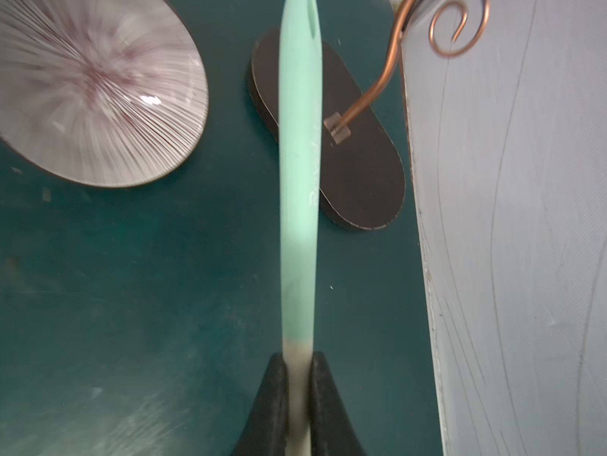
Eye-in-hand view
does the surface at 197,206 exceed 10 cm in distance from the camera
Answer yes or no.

yes

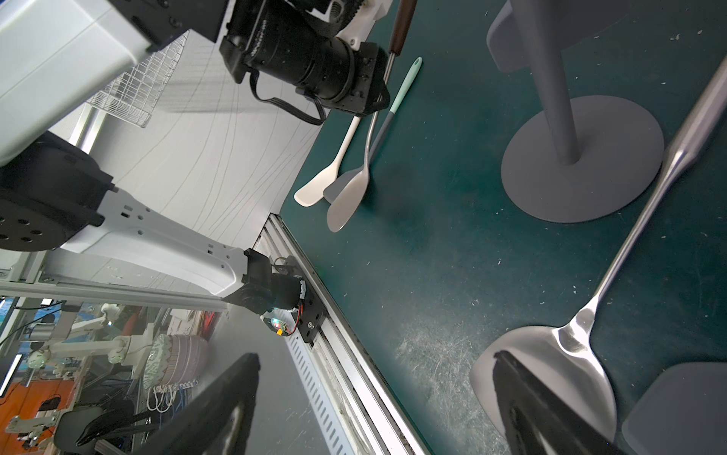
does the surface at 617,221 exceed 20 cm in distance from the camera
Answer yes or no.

yes

